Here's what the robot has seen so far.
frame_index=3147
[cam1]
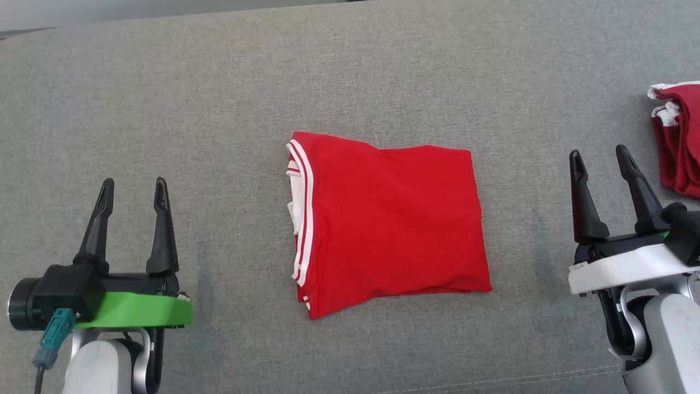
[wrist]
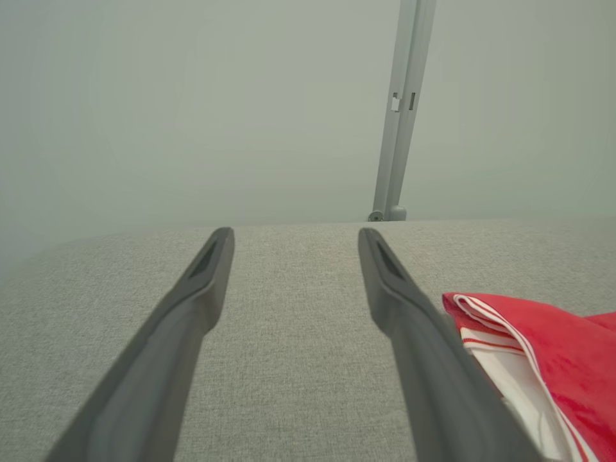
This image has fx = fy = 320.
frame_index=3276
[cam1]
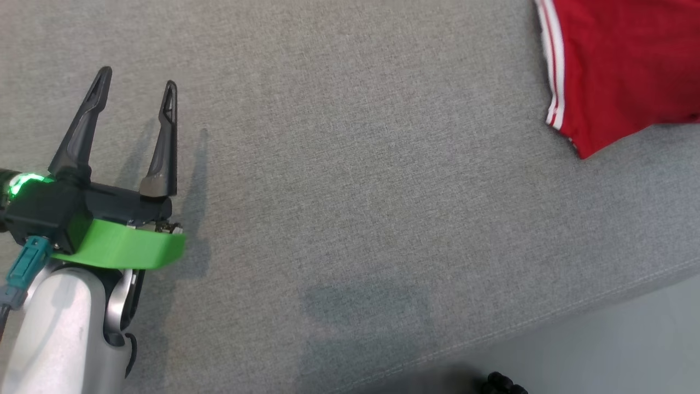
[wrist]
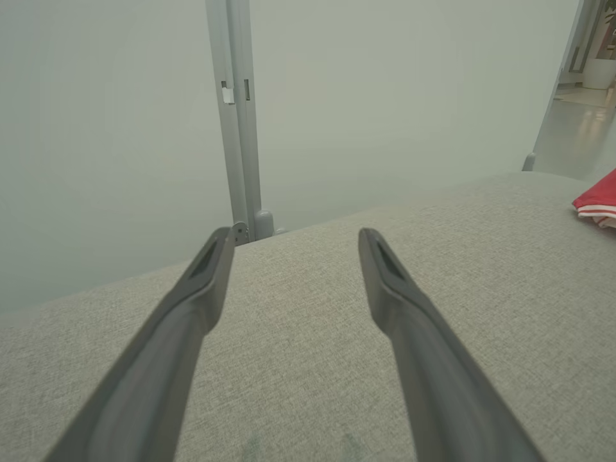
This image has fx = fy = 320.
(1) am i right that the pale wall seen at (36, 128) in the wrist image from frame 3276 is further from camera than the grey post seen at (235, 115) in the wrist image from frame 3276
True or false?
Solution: false
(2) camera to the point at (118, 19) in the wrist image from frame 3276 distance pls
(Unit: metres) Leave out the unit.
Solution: 0.394
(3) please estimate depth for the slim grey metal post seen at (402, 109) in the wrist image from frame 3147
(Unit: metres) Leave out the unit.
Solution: 0.656
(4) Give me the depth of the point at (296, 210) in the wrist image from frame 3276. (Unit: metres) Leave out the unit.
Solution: 0.706
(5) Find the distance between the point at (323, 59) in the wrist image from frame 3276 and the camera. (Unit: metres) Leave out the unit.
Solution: 0.578
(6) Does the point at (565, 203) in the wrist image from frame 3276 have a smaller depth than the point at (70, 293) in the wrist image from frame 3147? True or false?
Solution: false
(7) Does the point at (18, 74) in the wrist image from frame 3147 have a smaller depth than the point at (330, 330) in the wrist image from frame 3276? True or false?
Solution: false
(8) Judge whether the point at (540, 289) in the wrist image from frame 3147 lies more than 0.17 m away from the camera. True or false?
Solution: true
